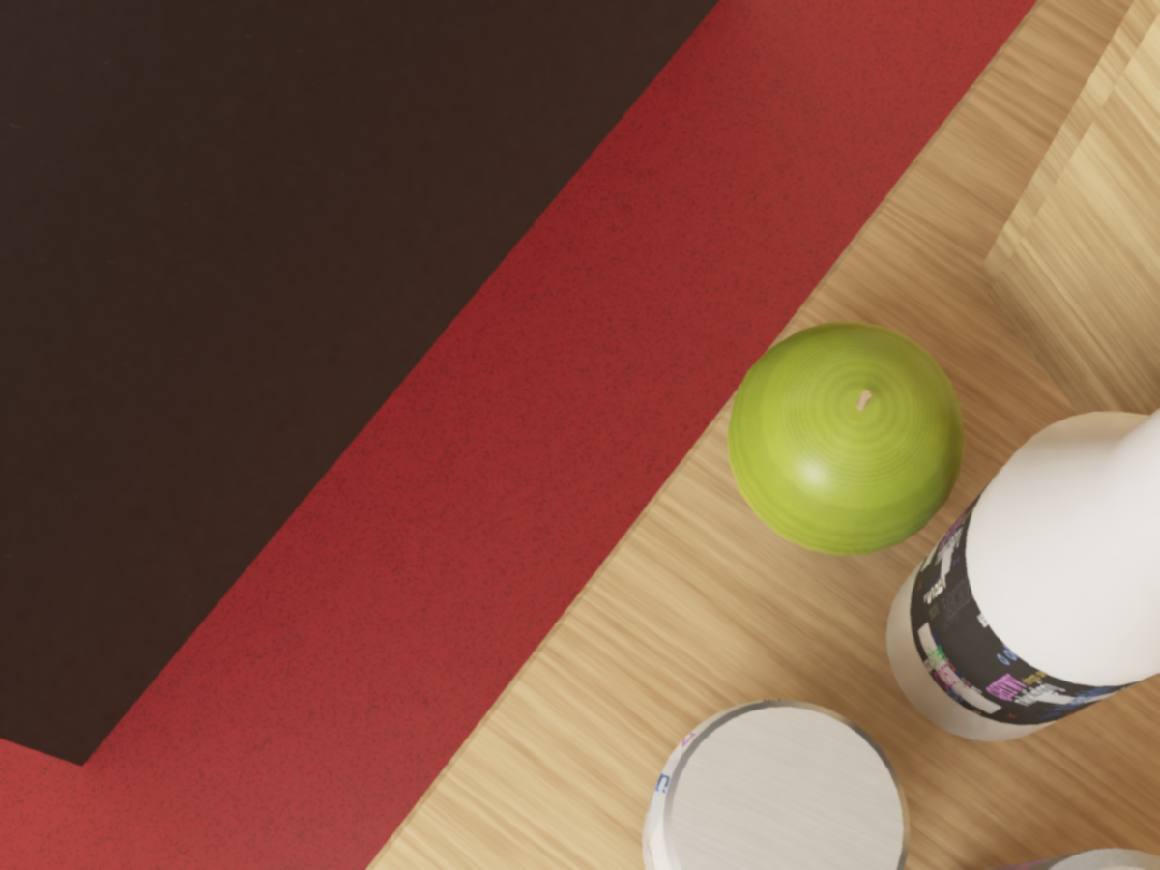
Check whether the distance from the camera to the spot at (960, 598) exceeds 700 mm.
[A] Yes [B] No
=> B
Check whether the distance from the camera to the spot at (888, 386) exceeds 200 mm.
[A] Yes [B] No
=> A
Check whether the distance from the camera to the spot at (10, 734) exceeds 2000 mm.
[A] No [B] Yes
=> A
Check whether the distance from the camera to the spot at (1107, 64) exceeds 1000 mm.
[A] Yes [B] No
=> B
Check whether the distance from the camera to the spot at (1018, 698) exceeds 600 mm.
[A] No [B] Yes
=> A
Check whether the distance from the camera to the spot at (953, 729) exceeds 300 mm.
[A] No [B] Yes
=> B
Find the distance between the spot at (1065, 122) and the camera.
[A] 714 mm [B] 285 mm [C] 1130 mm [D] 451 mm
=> D
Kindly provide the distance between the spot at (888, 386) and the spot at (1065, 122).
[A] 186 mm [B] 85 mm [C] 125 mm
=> B
